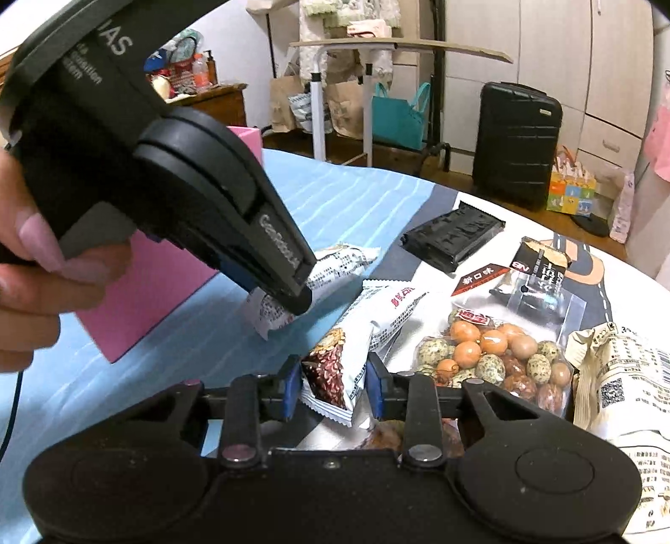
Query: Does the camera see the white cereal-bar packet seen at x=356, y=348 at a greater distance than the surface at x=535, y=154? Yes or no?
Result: no
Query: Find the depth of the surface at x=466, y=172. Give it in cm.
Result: Estimated at 149.6 centimeters.
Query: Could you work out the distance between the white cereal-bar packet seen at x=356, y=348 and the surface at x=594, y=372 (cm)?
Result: It comes to 13.5 centimeters.
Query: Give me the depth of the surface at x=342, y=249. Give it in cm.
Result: Estimated at 21.3 centimeters.
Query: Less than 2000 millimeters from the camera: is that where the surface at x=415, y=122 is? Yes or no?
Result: yes
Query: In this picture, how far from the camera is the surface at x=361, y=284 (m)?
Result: The depth is 0.245 meters.
